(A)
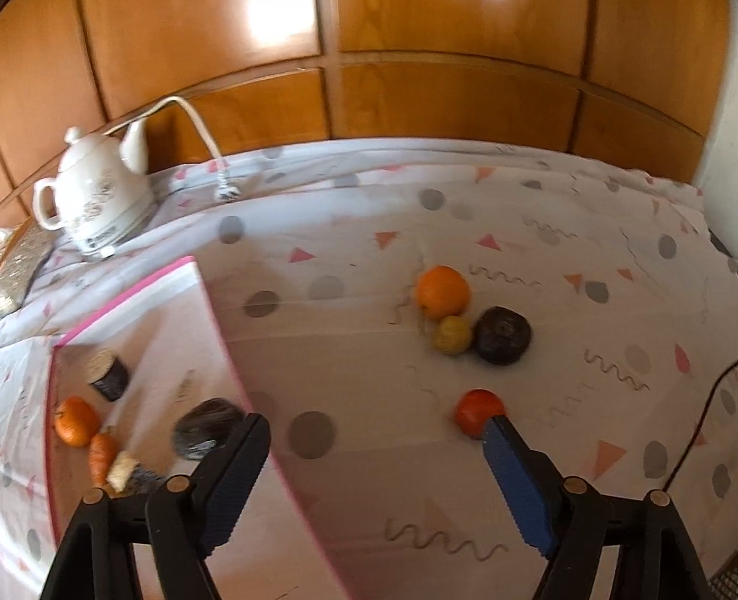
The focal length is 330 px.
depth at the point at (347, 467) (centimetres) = 16.9
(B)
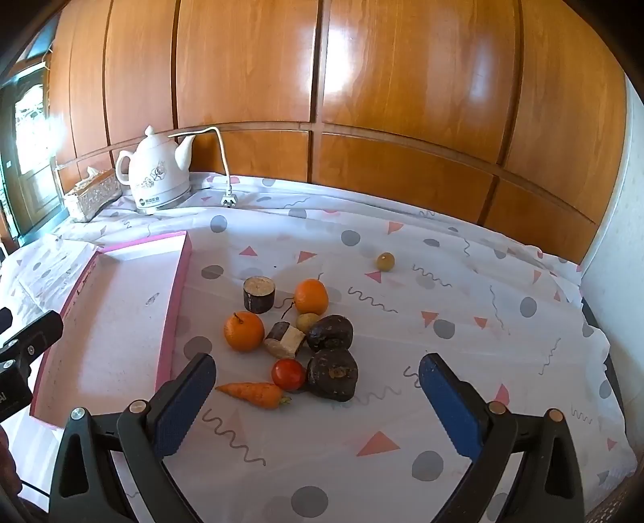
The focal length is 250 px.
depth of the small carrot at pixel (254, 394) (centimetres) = 18.6
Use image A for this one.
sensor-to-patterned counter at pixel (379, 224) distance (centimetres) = 33.4
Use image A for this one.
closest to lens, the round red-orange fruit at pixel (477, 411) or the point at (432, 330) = round red-orange fruit at pixel (477, 411)
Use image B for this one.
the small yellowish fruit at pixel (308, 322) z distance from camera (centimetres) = 24.5
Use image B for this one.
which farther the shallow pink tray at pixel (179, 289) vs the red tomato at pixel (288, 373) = shallow pink tray
